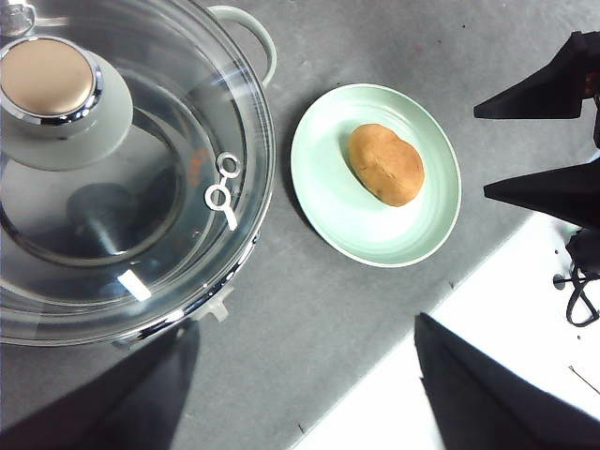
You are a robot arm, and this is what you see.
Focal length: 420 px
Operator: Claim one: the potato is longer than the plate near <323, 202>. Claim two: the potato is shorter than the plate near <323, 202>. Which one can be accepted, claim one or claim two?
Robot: Claim two.
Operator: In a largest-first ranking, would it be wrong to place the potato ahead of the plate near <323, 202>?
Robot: Yes.
